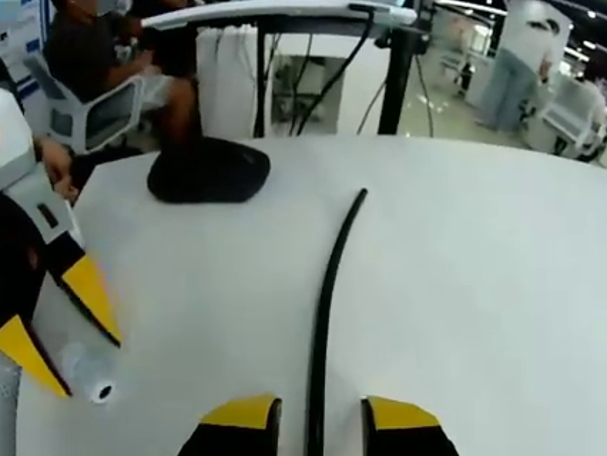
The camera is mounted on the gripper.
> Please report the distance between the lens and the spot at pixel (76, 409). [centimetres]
Approximately 9.8 centimetres.
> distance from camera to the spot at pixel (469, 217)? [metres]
Looks like 0.235 metres.
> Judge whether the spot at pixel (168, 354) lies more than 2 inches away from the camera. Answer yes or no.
Yes.
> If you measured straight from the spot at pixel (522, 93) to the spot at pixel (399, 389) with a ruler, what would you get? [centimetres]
Somewhere around 336.3 centimetres.
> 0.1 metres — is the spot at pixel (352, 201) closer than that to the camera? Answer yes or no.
No.
